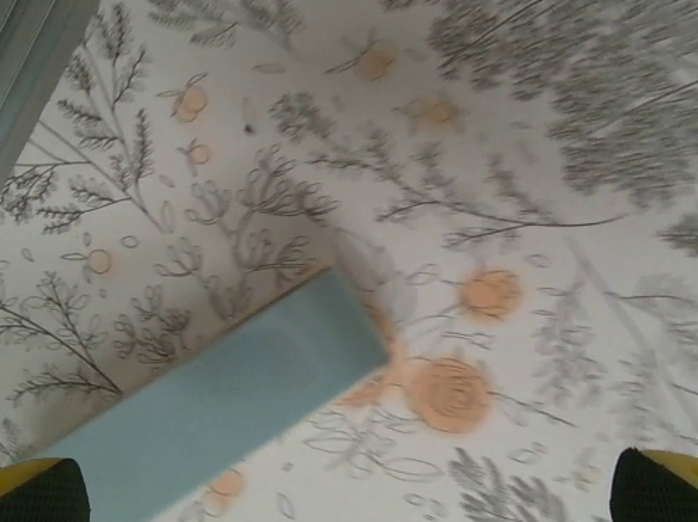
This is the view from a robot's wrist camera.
- depth of the point at (517,463)
Use m. Number only.
= 0.195
- Say whether the point at (63,187) is located less than 0.096 meters from the camera that shot this. Reply YES or NO.
= NO.
- Estimate the camera's range to the point at (243,362). Use m. Number only.
= 0.158
